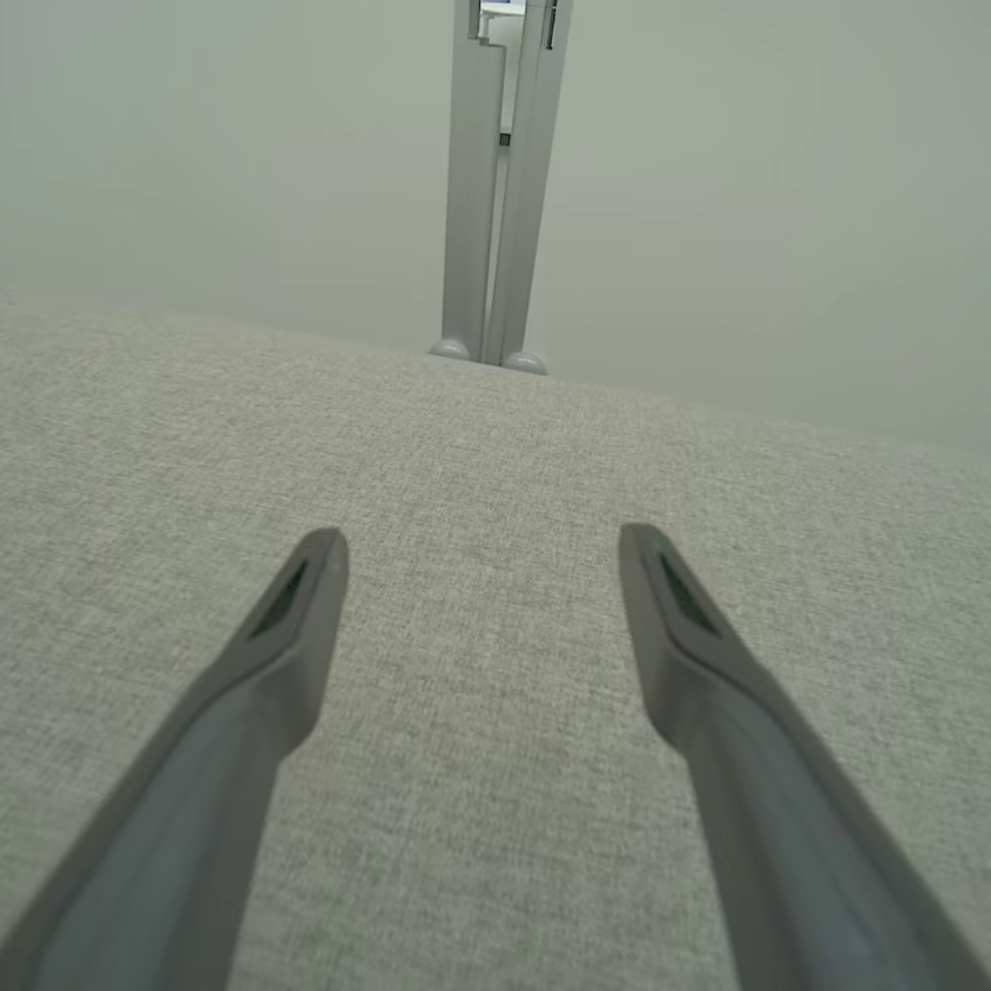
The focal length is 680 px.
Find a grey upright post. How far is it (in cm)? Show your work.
Location: (500, 179)
Endpoints: (447, 178), (546, 186)
Span in the image = sqrt((546 - 447)^2 + (186 - 178)^2) = 99 px
Real span: about 7.7 cm
Distance from the camera = focal length * real span / span in the image = 680 * 7.7 / 99 = 52.9 cm
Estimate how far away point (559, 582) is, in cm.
17.9
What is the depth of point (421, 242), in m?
0.56
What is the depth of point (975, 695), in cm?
16.1
